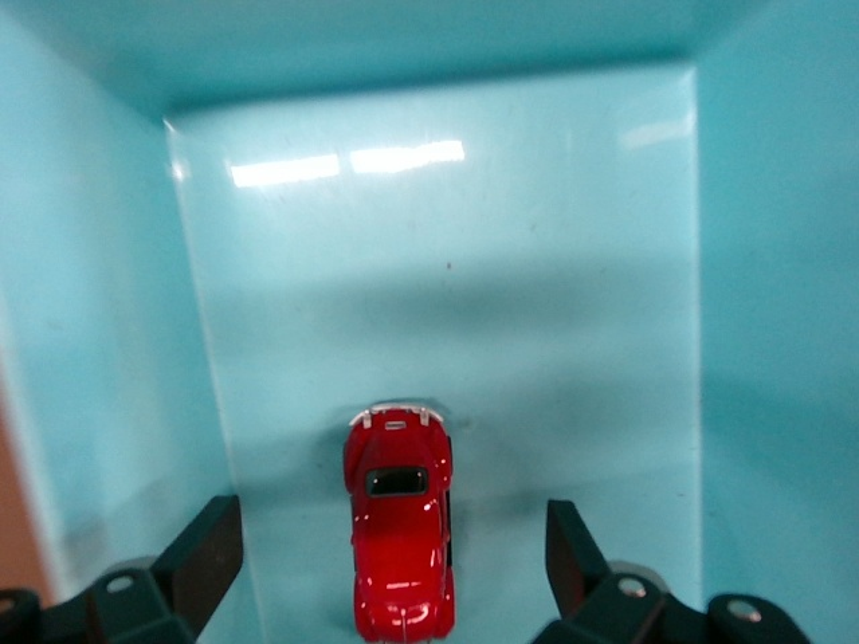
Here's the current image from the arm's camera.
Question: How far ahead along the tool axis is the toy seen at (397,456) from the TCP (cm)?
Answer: about 2.3 cm

